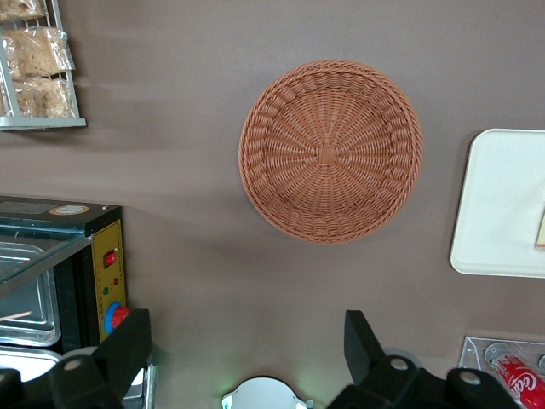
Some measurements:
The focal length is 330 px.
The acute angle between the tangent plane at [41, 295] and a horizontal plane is 11 deg.
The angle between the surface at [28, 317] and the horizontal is 5 deg.
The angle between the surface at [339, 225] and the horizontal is 45 deg.
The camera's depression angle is 75 deg.
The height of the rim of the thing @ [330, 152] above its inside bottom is 1.8 inches.
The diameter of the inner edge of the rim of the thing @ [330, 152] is 10.8 inches.
